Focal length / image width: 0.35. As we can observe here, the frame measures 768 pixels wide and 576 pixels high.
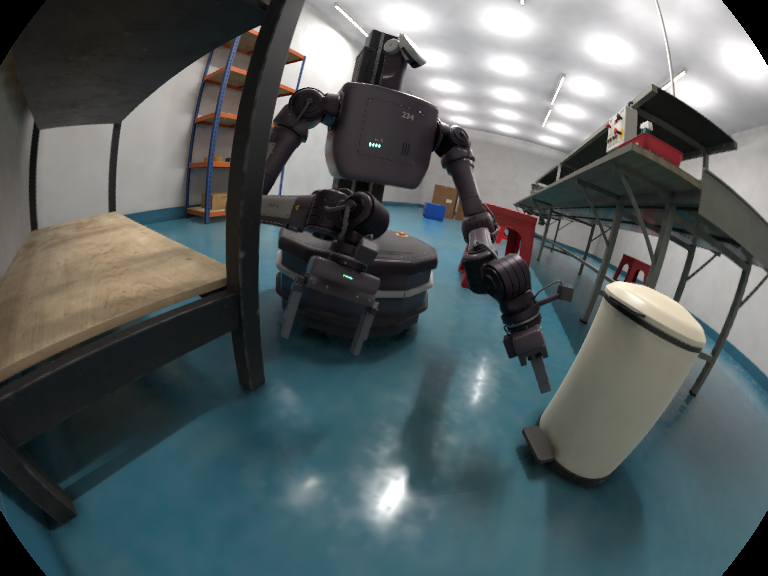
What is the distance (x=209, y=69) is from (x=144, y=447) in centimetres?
288.6

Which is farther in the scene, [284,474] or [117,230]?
[117,230]

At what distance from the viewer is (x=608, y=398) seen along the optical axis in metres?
0.31

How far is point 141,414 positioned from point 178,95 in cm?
255.5

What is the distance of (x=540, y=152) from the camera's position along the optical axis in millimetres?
6395

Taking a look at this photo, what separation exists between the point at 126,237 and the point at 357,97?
77.3 cm

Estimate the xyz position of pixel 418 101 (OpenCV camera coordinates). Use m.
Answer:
(0.093, -0.505, 0.598)

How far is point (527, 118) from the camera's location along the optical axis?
15.488ft

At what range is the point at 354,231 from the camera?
38.9cm

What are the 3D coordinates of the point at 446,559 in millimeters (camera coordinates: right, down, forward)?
(89, 386, 232)

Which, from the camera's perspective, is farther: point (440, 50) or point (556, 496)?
point (440, 50)

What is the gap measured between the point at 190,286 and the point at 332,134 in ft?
1.67

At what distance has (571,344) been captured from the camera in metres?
0.93

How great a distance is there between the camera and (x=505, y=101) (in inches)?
166.71

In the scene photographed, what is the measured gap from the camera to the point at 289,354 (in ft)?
2.08

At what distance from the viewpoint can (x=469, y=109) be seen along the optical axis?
5362mm

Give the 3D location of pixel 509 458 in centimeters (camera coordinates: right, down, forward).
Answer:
(25.2, 34.2, 42.0)

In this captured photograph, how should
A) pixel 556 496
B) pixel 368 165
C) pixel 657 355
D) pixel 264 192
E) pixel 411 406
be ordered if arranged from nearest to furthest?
pixel 657 355
pixel 556 496
pixel 411 406
pixel 264 192
pixel 368 165

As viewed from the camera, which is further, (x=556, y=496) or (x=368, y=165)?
(x=368, y=165)

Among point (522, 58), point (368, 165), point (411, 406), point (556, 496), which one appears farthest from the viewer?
point (522, 58)

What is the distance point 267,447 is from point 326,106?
2.433 ft

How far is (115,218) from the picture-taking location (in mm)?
728

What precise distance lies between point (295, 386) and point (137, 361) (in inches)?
13.58
